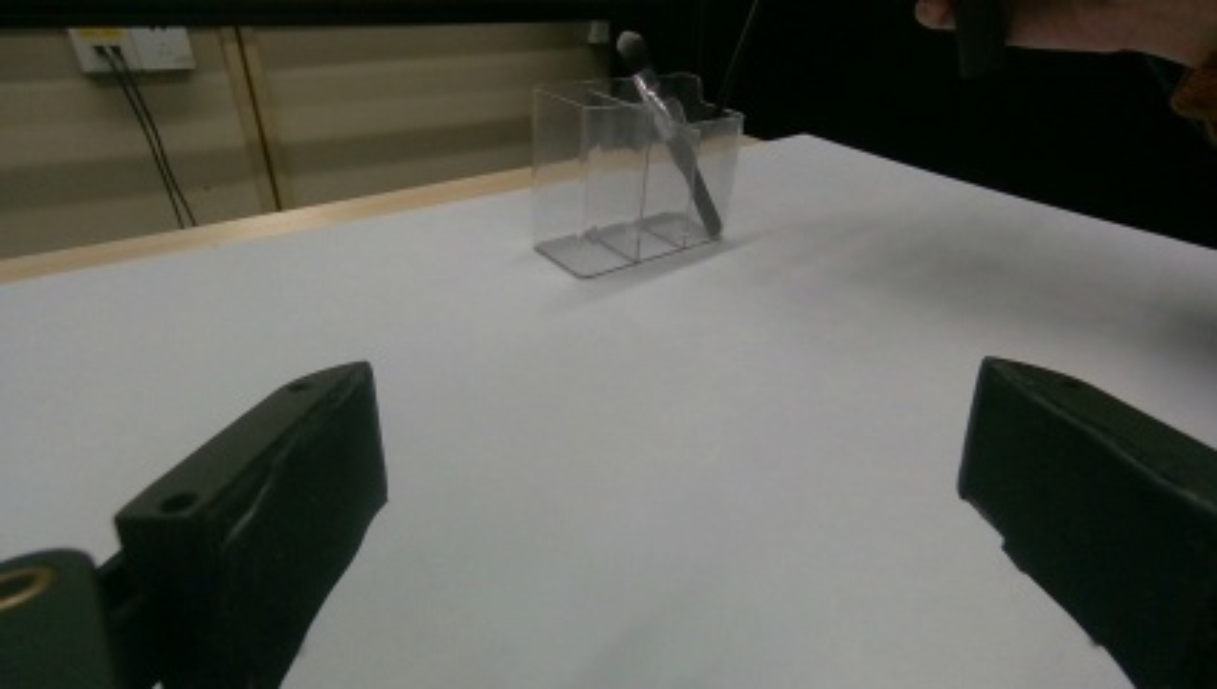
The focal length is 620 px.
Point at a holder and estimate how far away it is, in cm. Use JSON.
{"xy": [618, 193], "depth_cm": 35.9}
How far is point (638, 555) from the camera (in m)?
0.21
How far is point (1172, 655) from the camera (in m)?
0.06
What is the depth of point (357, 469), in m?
0.09
